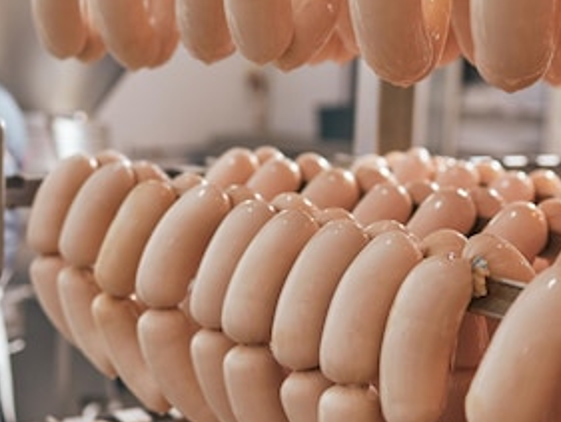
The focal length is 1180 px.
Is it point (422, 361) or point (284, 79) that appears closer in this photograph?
point (422, 361)

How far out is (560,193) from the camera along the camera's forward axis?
114 centimetres

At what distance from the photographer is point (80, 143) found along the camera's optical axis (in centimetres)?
243

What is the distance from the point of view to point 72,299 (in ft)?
3.25

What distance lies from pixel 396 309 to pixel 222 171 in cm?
47

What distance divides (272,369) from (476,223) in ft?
0.85

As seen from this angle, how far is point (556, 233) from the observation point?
0.93 m

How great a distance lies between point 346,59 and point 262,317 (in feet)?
1.28

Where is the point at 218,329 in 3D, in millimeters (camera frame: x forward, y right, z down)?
(838, -44, 84)

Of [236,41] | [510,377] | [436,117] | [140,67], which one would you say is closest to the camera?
[510,377]

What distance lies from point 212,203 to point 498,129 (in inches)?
127

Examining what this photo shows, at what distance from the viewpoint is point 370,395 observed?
727 mm

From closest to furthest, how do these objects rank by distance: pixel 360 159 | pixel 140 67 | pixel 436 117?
1. pixel 140 67
2. pixel 360 159
3. pixel 436 117

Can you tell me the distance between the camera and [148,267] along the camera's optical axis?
88cm

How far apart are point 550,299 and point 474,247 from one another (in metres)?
0.10

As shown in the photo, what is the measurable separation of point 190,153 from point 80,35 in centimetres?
328

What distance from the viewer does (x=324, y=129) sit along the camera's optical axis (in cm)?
434

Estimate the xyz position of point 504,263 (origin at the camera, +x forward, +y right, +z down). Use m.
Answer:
(0.71, 0.13, 0.03)

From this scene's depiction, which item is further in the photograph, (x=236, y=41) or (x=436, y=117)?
(x=436, y=117)

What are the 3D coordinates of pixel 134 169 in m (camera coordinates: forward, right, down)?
(1.00, -0.12, -0.04)

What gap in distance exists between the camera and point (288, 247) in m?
0.79

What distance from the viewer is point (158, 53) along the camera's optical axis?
98 centimetres

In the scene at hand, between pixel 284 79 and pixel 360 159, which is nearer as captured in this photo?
pixel 360 159
